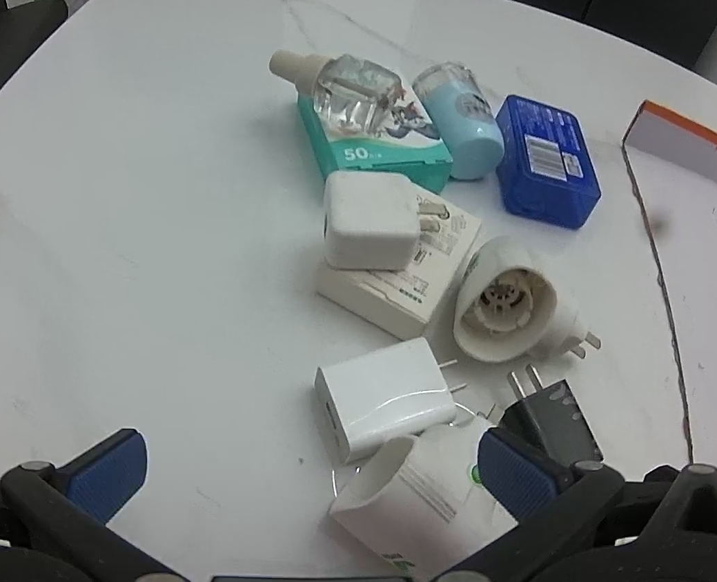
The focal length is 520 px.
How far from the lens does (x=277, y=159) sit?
1.015 ft

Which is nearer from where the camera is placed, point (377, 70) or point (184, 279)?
point (184, 279)

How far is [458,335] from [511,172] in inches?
4.94

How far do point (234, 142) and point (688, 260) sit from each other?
13.00 inches

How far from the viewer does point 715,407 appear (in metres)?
0.262

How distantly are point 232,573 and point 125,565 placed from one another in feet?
0.476

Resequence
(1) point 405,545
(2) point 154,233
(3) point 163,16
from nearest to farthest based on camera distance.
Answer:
(1) point 405,545 < (2) point 154,233 < (3) point 163,16

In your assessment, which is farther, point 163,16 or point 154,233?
point 163,16

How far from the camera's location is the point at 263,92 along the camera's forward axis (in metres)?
0.345

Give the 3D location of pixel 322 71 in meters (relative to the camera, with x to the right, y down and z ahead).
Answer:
(-0.018, -0.124, 0.272)

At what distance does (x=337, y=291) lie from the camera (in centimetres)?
25.0

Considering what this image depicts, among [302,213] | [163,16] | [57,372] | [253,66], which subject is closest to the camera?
[57,372]

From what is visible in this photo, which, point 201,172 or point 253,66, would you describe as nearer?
point 201,172

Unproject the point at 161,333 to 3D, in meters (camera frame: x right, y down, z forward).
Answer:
(-0.095, 0.020, 0.236)

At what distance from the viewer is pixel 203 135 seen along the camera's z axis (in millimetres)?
314

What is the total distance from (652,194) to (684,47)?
127.2cm

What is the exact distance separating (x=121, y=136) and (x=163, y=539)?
9.84 inches

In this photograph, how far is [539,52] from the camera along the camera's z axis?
0.450 meters

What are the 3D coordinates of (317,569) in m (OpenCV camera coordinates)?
(-0.015, 0.114, 0.190)

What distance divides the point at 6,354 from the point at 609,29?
1526 mm

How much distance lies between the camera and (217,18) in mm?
400

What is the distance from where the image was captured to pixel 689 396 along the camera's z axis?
0.862 ft

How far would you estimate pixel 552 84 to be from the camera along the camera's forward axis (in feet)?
1.371
